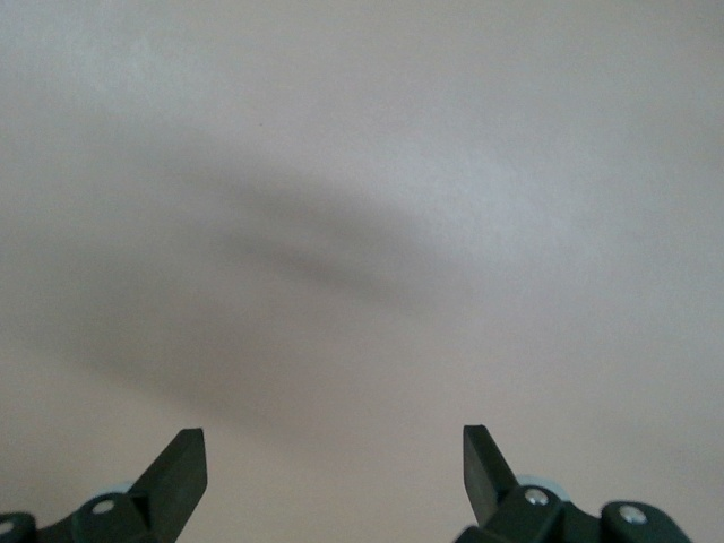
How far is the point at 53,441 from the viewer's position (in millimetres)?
561

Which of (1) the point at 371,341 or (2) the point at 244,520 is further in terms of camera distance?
(2) the point at 244,520

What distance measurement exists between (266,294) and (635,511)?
0.447 meters

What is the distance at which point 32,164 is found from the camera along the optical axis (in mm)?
505

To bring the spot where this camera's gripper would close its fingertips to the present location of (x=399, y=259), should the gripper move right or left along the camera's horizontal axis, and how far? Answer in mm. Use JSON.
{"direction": "right", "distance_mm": 50}

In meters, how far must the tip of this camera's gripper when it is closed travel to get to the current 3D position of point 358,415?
0.375

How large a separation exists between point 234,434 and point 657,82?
610 millimetres

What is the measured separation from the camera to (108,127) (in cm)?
49.0

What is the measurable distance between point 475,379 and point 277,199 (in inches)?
11.94

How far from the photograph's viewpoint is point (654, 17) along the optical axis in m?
0.426

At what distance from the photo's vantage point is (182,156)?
488 mm

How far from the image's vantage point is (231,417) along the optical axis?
53.6 centimetres

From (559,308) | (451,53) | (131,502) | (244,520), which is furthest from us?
(244,520)

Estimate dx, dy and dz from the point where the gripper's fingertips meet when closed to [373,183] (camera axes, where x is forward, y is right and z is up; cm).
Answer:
(31.1, 2.1, 15.7)

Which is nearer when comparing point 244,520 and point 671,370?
point 671,370

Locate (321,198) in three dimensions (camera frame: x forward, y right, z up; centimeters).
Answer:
(48.2, -4.7, 8.2)

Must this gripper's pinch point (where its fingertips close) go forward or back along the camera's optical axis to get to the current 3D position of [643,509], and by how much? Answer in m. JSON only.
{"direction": "back", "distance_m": 0.069}

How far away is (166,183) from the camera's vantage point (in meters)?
0.495

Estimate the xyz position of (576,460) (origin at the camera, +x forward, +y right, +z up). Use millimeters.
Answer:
(508, 247, -220)

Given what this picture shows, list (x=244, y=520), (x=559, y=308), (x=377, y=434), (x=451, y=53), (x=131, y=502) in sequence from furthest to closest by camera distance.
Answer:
1. (x=244, y=520)
2. (x=377, y=434)
3. (x=559, y=308)
4. (x=451, y=53)
5. (x=131, y=502)

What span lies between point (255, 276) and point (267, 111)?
18.3 centimetres

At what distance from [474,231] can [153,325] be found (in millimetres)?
392

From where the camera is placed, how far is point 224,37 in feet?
1.518

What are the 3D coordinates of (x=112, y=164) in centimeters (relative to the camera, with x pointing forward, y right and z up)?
(49.6, -28.8, 12.4)

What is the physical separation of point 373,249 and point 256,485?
1.101 ft

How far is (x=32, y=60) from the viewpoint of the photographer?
484mm

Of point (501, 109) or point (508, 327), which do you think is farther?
point (508, 327)
